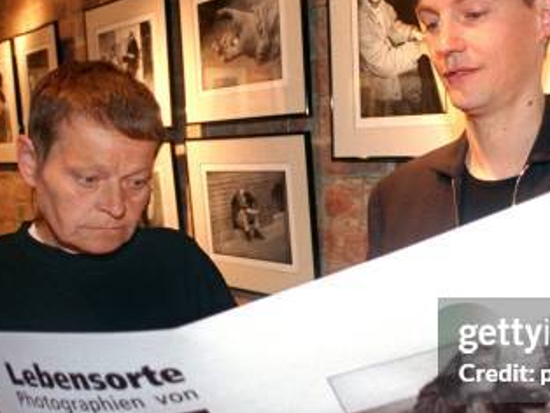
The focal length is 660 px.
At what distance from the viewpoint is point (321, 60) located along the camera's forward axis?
5.67ft

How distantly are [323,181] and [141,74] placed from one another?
2.97 feet

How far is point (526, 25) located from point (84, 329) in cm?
78

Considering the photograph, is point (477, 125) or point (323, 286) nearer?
point (323, 286)

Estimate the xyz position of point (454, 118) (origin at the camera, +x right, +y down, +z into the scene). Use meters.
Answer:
(0.39, -0.19, 1.39)

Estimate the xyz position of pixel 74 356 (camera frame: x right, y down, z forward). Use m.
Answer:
(-0.17, 0.13, 0.59)

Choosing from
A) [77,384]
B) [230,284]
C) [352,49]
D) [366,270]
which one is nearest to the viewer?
[366,270]

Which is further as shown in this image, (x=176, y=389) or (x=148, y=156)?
(x=148, y=156)

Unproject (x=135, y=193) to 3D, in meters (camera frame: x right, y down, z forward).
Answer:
(-0.21, -0.02, 1.04)

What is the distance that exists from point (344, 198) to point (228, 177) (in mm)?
469

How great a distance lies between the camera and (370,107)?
1.57m

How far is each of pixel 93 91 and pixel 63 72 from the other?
9 centimetres

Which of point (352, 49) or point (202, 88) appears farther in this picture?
point (202, 88)

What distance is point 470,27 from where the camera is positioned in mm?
930

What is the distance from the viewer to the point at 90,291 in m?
1.02

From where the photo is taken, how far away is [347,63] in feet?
5.31

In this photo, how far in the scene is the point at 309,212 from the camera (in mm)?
1771

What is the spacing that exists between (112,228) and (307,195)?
820 millimetres

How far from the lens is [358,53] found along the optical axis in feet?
5.21

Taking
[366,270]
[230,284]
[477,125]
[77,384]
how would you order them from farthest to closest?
[230,284], [477,125], [77,384], [366,270]

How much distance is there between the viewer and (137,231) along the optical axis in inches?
44.7

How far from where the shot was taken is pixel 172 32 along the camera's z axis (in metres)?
2.19

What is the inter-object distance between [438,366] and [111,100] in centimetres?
67
